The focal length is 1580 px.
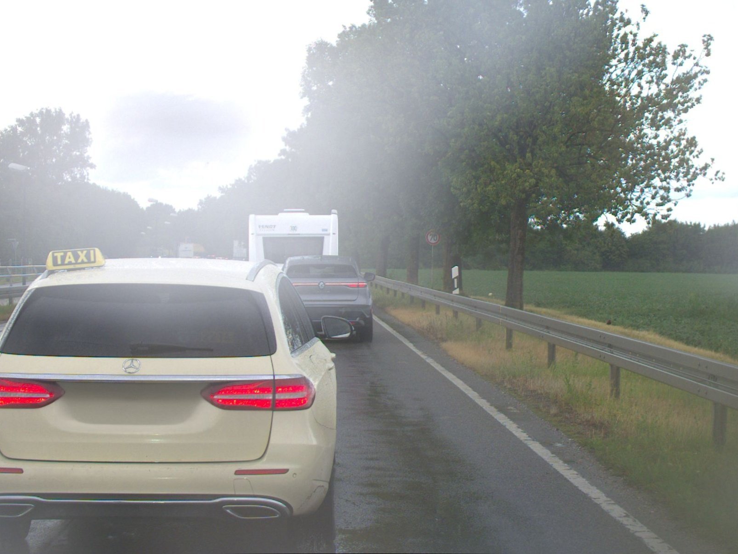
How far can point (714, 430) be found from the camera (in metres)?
13.4

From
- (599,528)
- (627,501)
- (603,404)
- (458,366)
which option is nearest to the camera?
(599,528)

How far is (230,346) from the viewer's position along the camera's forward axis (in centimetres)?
704

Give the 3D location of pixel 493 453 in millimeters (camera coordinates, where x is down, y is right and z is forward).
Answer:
(1343, 953, 12141)

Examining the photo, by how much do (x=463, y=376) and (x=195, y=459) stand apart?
12.6 metres

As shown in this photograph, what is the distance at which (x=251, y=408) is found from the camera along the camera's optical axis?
7.01 m

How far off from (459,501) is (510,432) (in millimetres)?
3690

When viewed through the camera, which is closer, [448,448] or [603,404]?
[448,448]

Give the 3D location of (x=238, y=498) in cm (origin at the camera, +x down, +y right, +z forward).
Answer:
(96, -57, 691)

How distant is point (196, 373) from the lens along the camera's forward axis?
7.00 metres

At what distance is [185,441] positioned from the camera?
6980 millimetres

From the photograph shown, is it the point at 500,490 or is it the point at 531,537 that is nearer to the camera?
the point at 531,537

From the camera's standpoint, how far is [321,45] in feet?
215

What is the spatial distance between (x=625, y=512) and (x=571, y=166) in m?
40.2

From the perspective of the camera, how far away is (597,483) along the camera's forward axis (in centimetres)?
1051

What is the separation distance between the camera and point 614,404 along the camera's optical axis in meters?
15.0

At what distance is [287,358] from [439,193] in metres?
57.3

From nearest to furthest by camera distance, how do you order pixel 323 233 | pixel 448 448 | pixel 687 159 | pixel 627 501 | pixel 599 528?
pixel 599 528, pixel 627 501, pixel 448 448, pixel 323 233, pixel 687 159

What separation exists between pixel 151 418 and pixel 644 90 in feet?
138

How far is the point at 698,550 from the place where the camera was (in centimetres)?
823

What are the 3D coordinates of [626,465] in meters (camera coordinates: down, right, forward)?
(1.30, 1.79, 10.99)

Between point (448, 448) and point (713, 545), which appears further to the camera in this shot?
point (448, 448)

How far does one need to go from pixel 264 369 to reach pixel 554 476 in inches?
169
